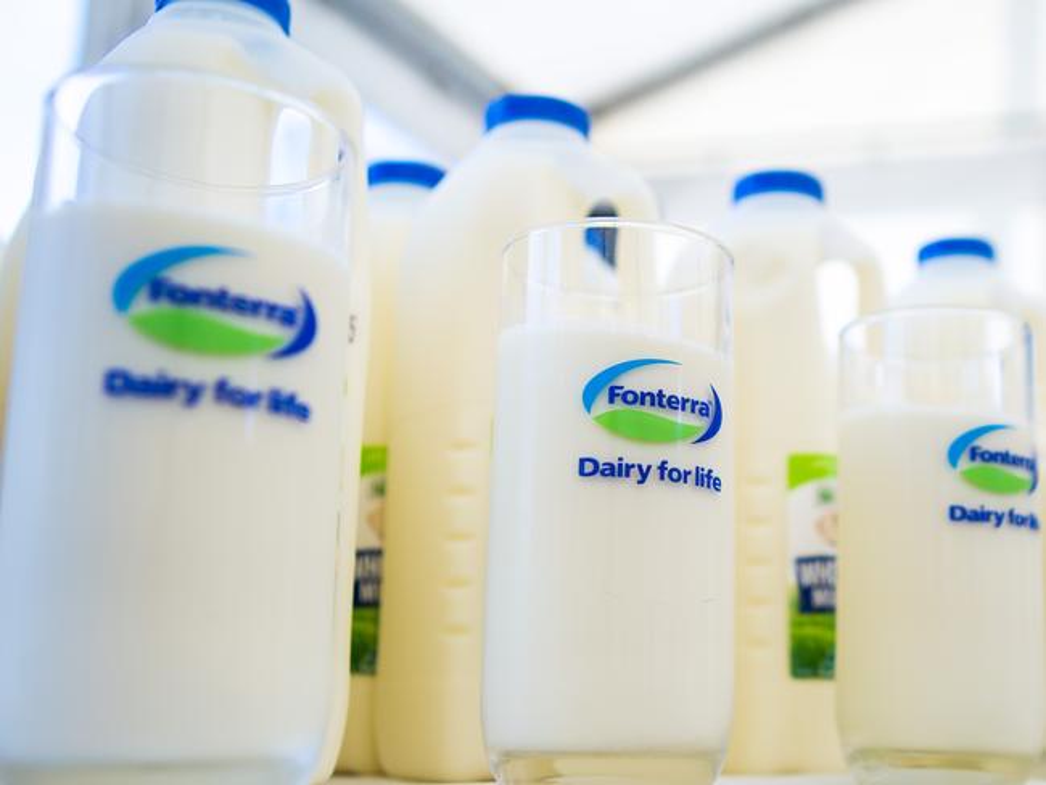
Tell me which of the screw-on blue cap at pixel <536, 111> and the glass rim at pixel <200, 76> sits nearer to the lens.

The glass rim

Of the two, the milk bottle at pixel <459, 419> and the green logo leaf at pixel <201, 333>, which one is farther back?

The milk bottle

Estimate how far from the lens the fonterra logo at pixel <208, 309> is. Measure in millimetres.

471 millimetres

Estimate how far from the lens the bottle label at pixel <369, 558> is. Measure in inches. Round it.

27 inches

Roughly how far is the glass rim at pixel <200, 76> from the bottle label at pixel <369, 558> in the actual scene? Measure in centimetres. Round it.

23 centimetres

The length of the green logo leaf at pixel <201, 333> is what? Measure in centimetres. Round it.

4 centimetres

